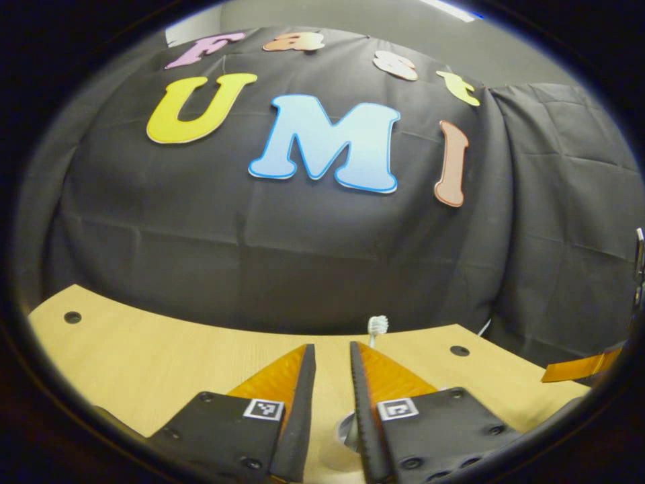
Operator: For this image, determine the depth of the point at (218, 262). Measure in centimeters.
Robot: 46.5 centimeters
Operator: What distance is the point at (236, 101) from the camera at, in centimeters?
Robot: 43.6 centimeters
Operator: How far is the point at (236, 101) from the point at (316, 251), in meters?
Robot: 0.527 meters
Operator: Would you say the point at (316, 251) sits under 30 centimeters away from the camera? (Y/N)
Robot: N
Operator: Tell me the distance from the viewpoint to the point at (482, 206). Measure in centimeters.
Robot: 54.9 centimeters
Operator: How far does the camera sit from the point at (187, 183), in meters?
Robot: 0.427 meters
